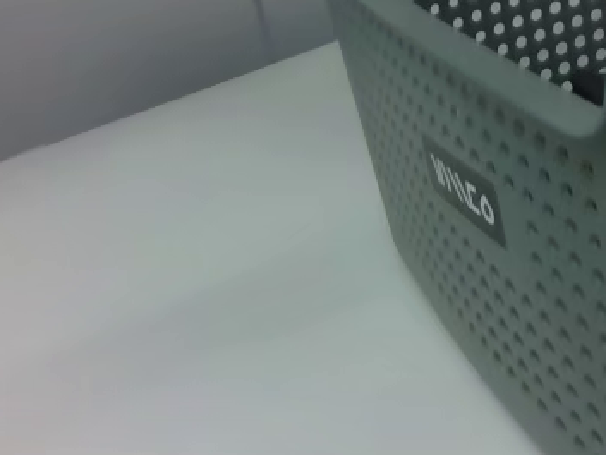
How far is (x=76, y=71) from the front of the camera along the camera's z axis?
0.807 metres

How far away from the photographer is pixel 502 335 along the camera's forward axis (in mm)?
333

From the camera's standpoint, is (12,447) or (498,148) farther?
(12,447)

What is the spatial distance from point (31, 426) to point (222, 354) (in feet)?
0.277

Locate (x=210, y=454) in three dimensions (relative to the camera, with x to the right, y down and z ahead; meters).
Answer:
(-0.036, 0.088, 0.407)

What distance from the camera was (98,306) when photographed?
20.58 inches

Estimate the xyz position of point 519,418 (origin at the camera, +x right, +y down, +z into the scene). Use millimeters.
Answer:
(75, 66, 356)

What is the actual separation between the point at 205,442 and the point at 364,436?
0.216 ft

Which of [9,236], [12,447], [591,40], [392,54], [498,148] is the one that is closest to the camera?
[498,148]

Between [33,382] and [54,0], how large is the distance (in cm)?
38.4

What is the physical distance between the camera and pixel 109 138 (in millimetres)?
699

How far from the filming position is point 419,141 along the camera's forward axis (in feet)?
1.138

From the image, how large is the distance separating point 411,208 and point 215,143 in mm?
272

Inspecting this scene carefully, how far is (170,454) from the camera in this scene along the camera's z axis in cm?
41.4

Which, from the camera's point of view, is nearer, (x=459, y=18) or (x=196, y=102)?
(x=459, y=18)

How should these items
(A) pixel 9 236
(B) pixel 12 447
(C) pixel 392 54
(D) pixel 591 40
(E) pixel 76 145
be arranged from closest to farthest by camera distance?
(C) pixel 392 54
(B) pixel 12 447
(D) pixel 591 40
(A) pixel 9 236
(E) pixel 76 145

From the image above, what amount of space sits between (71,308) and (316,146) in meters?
0.172

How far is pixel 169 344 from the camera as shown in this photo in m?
0.478

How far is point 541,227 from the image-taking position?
0.888ft

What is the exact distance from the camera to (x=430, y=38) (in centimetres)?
28.4

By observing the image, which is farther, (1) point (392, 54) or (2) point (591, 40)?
(2) point (591, 40)

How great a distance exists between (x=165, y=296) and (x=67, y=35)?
1.137ft

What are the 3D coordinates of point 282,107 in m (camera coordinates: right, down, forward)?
(-0.013, -0.077, 0.672)
